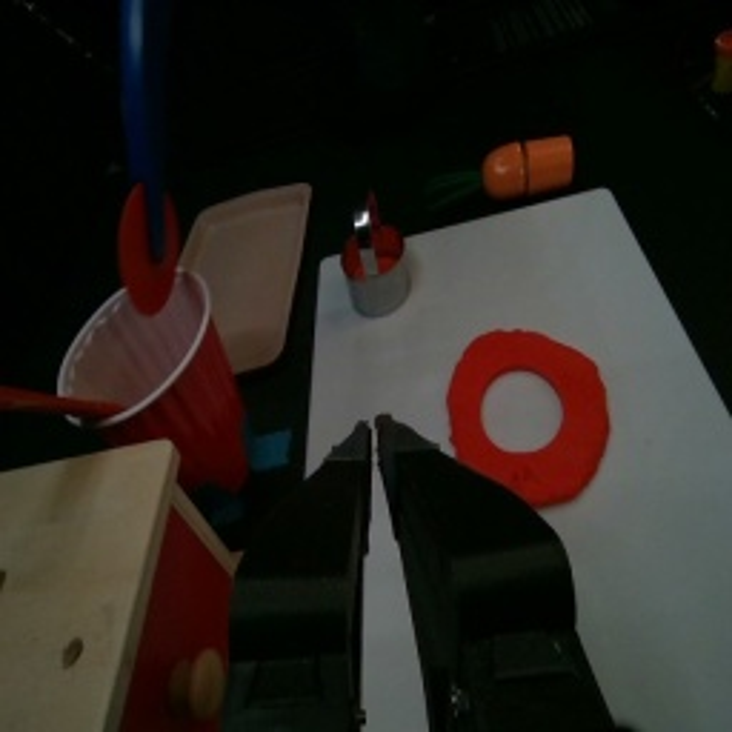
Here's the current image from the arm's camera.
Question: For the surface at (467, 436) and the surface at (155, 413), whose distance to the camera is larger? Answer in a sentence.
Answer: The surface at (467, 436) is farther.

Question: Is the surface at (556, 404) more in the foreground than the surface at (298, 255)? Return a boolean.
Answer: true

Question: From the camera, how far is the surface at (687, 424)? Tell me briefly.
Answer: 27.9 centimeters, roughly.

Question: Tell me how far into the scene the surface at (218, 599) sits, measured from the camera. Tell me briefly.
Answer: 26.1 centimeters, roughly.

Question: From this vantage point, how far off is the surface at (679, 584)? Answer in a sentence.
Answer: The surface at (679, 584) sits about 23.7 centimeters away.

